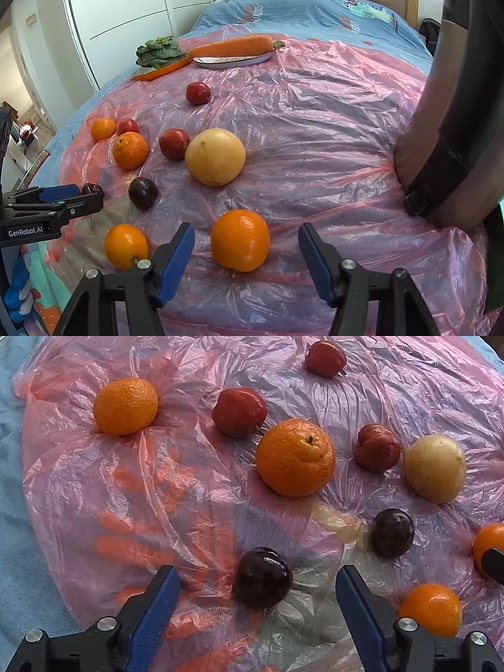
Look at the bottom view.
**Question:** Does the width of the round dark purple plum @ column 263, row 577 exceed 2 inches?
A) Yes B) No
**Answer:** B)

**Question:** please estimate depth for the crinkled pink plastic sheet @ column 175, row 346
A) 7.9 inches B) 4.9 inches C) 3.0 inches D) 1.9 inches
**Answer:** A)

